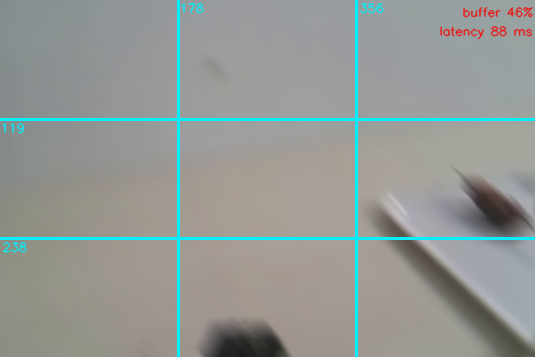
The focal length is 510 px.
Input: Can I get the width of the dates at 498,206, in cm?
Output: 2.9 centimetres
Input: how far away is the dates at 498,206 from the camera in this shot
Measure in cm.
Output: 51.6 centimetres
